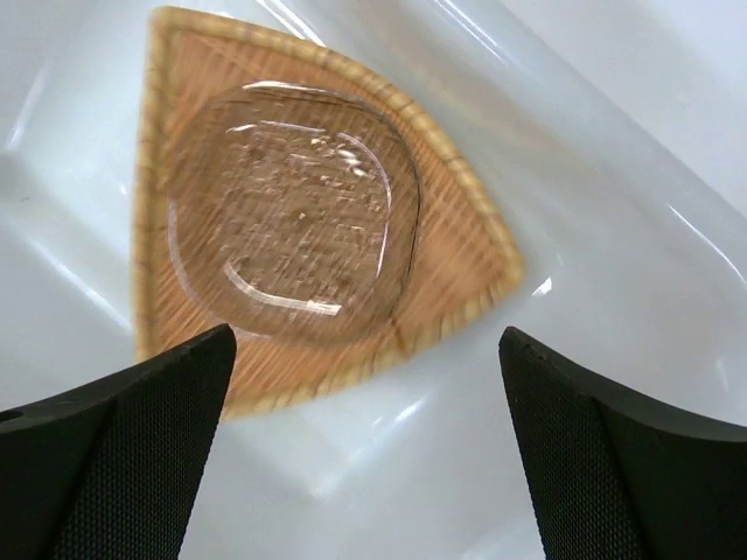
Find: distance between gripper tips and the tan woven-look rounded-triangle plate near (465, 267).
Roughly 11.0 cm

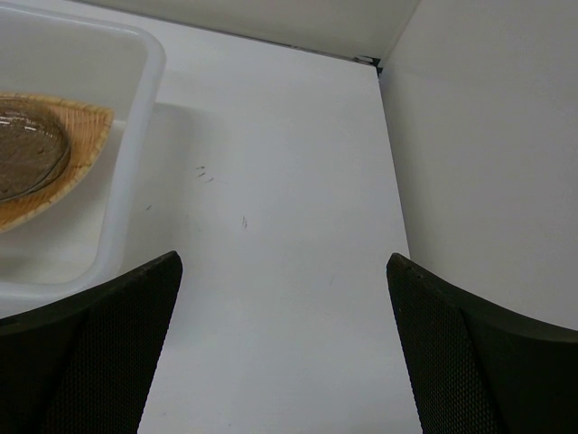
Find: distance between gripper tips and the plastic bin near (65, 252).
Roughly 33.1 cm

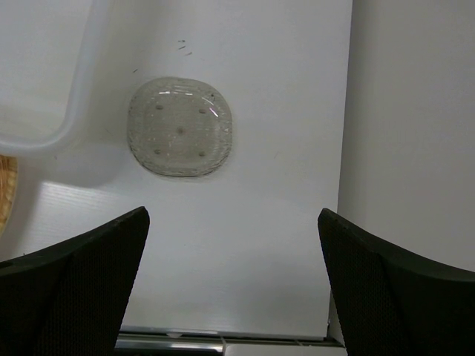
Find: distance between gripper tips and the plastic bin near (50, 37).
Roughly 39.4 cm

